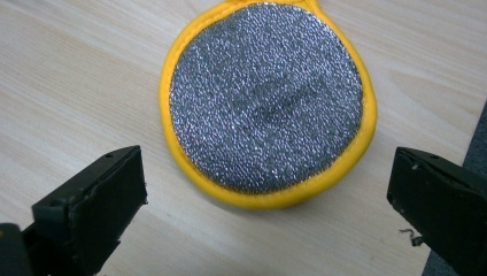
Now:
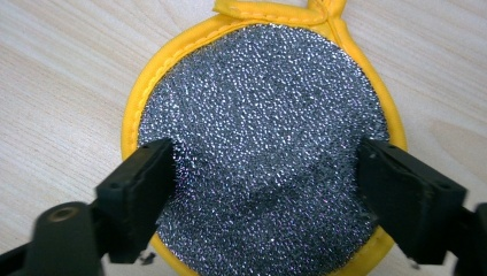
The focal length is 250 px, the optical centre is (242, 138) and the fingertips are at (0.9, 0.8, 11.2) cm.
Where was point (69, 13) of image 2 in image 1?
[118, 12]
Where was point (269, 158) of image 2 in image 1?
[268, 85]
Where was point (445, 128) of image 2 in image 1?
[402, 77]
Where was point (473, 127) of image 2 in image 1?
[423, 75]
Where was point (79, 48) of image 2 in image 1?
[126, 35]
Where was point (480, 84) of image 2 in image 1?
[424, 45]
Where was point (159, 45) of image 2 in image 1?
[183, 29]
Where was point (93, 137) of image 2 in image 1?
[135, 98]
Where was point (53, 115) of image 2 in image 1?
[105, 83]
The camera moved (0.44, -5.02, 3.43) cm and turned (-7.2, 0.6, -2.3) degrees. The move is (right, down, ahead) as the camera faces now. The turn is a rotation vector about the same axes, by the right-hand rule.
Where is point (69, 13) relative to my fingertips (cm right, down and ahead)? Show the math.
In image 1: (118, 12)
Lens distortion: small
With the camera's turn undone = (118, 12) rotated by (7.2, -0.6, 2.3) degrees = (111, -37)
Disparity in y = -37 - 13 = -50 px
Pixels from centre = -37 - 138 = -175 px
Depth = (focal length × move down - pixels from centre × move ahead) / disparity = (250 × (-5.02) - (-175) × 3.43) / (-50) = (-1255 - (-600.25)) / (-50) = -654.75 / (-50) = 13.1 cm
Right of the camera = (x - centre x) × depth / focal length = (69 - 242) × 13.1 / 250 = -9.1 cm
Down from the camera = (y - centre y) × depth / focal length = (13 - 138) × 13.1 / 250 = -6.5 cm
Offset = (right, down, depth) - fingertips = (-9.1, -6.5, 13.1) - (0.9, 0.8, 11.2) = (-10.0, -7.3, 1.9) cm
Is that point where the fingertips would close? no
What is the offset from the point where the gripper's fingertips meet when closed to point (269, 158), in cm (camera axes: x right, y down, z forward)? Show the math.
In image 1: (268, 85)
Lens distortion: small
With the camera's turn undone = (268, 85) rotated by (7.2, -0.6, 2.3) degrees = (269, 52)
Disparity in y = 52 - 158 = -106 px
Pixels from centre = 52 - 138 = -86 px
Depth = (focal length × move down - pixels from centre × move ahead) / disparity = (250 × (-5.02) - (-86) × 3.43) / (-106) = (-1255 - (-294.98)) / (-106) = -960.02 / (-106) = 9.1 cm
Right of the camera = (x - centre x) × depth / focal length = (269 - 242) × 9.1 / 250 = 1.0 cm
Down from the camera = (y - centre y) × depth / focal length = (158 - 138) × 9.1 / 250 = 0.7 cm
Offset = (right, down, depth) - fingertips = (1.0, 0.7, 9.1) - (0.9, 0.8, 11.2) = (0.1, -0.1, -2.1) cm
Is that point where the fingertips would close? yes
